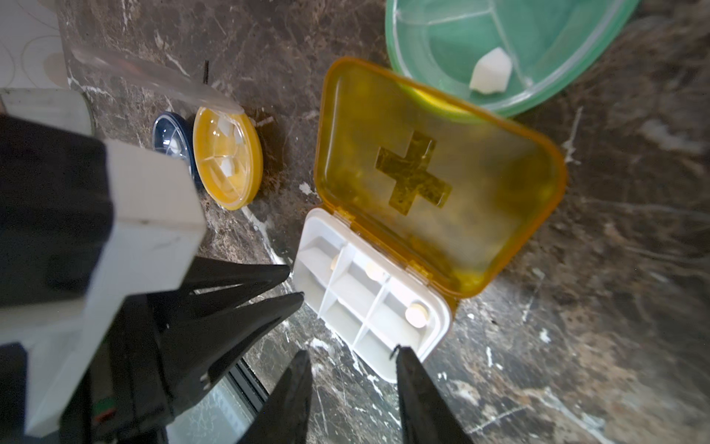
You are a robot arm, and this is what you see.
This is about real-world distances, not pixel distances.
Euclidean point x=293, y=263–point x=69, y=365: 12.6 cm
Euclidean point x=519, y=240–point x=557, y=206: 1.8 cm
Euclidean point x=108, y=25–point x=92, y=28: 5.0 cm
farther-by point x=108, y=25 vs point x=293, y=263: 8.0 cm
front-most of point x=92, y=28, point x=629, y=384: Point x=629, y=384
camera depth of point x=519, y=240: 10.1 cm
